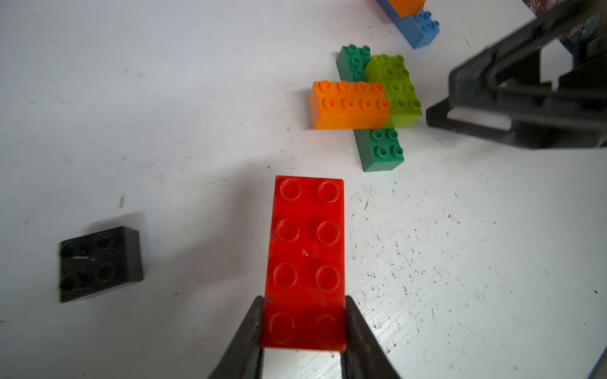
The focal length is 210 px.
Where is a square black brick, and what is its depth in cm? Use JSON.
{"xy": [100, 257], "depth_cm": 12.3}
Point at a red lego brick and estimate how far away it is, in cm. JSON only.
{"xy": [304, 305], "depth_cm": 8.1}
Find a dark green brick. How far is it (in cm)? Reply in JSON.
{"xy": [380, 150], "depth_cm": 19.0}
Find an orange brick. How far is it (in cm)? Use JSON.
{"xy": [348, 105], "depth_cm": 16.9}
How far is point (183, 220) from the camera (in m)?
0.15
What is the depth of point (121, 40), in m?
0.19
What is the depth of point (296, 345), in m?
0.08
